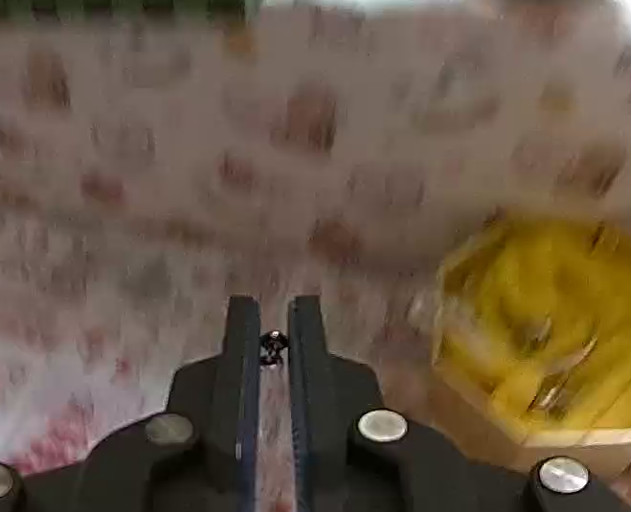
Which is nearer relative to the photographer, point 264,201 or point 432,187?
point 432,187

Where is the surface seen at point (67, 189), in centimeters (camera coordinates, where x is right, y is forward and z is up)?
(-14.9, 33.0, 3.7)

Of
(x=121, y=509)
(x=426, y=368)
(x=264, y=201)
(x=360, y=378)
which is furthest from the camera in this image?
(x=264, y=201)

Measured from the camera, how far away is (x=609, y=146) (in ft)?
0.788

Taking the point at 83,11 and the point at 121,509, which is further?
the point at 83,11

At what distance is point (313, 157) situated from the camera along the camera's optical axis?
27.8cm

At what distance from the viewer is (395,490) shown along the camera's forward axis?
0.078 m

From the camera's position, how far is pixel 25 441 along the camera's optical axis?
0.229 m

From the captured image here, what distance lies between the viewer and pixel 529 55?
0.216m

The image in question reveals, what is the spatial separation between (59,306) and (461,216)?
210mm

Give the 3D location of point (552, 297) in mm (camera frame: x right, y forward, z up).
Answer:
(111, 259, -22)

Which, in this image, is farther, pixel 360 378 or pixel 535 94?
pixel 535 94

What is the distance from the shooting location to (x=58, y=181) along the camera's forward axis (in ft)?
1.072

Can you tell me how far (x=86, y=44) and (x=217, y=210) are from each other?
0.375ft

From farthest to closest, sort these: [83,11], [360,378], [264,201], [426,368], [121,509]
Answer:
[264,201] > [426,368] > [83,11] > [360,378] > [121,509]

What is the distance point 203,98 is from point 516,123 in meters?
0.145

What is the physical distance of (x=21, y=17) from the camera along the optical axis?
0.728 ft

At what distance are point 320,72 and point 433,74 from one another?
49 mm

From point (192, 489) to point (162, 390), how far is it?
18.5 centimetres

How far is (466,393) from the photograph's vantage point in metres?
0.220

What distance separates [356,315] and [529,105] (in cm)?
12.6

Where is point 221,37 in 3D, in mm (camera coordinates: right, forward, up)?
(-40, 238, 93)

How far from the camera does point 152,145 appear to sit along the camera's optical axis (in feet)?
0.962
